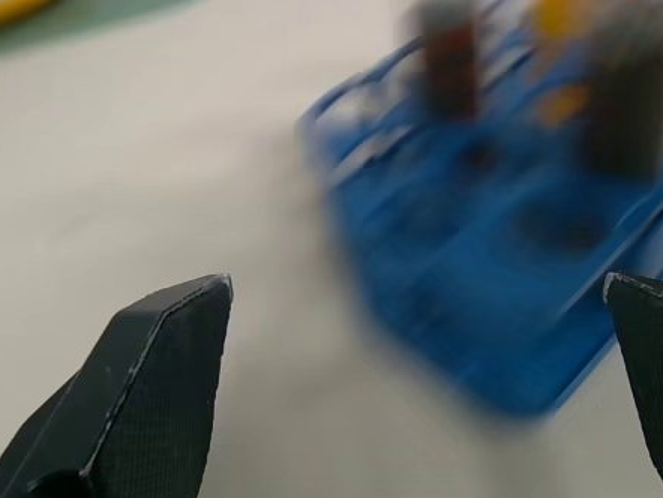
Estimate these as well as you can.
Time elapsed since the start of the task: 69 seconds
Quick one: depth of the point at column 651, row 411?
Approximately 8.7 centimeters
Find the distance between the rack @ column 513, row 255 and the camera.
Approximately 15.3 centimeters
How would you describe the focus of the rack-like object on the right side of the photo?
Blurred
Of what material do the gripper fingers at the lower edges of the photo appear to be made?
The gripper fingers appear to be made of plastic.
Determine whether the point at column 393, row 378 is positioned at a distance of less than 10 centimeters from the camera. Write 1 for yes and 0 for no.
0
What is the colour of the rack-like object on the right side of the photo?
The rack-like object is blue.
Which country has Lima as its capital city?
Peru
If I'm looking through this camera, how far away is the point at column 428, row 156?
Approximately 19.2 centimeters
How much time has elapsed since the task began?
69 seconds
